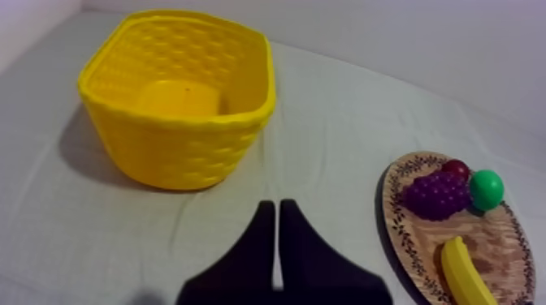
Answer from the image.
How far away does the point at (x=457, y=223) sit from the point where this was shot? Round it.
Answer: Depth: 42 cm.
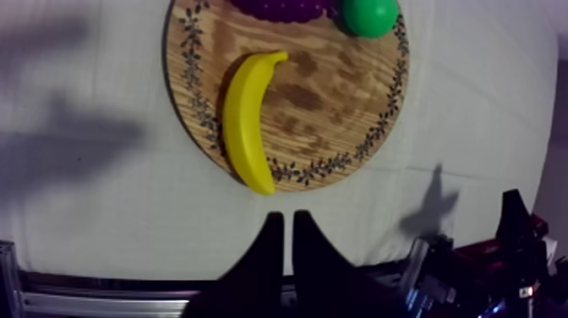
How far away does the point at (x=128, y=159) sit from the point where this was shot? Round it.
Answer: Depth: 31 cm.
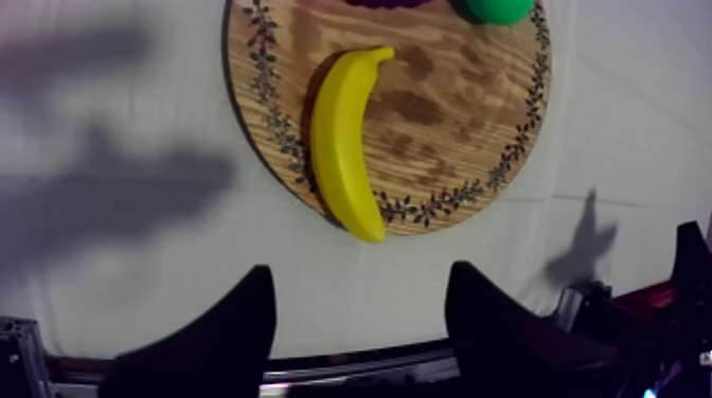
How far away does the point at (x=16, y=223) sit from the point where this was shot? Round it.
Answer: Depth: 24 cm.
